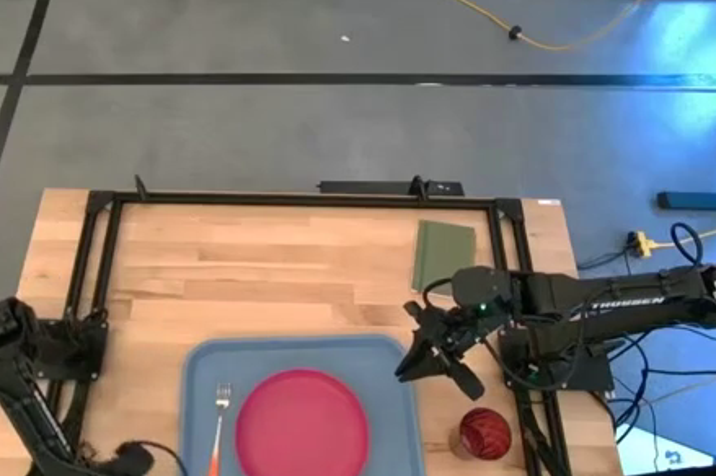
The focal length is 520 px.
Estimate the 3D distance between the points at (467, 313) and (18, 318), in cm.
63.3
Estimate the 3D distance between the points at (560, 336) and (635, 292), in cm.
19.1
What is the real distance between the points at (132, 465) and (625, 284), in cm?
77.6
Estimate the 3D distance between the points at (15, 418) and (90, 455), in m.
0.232
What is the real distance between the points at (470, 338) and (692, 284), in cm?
29.6
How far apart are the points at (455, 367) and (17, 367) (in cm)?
58.7
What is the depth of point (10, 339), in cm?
67.0
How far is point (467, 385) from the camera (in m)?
0.743
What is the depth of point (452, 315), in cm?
80.3
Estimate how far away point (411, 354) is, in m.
0.833
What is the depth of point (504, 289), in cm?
72.0
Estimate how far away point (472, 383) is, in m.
0.744
